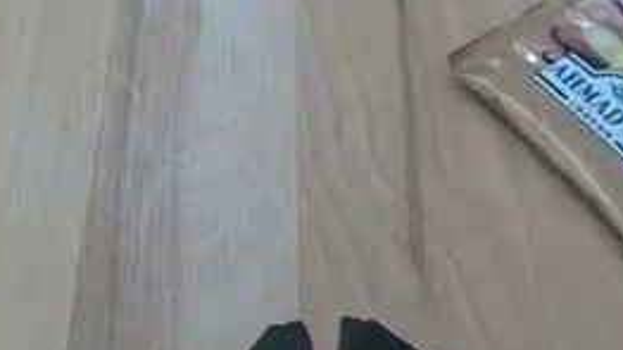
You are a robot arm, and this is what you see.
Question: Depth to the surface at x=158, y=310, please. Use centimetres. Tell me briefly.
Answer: The surface at x=158, y=310 sits about 15.1 centimeters away.

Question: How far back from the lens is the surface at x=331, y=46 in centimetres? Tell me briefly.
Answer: Approximately 18.7 centimeters.

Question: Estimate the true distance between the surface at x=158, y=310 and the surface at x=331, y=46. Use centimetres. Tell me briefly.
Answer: Just about 7.6 centimeters.

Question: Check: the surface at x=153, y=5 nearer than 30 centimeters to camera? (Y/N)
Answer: Y.

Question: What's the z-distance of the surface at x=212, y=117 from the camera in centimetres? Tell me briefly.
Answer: I'd estimate 17.6 centimeters.

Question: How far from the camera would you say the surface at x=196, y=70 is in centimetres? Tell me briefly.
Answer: That's 18.4 centimeters.

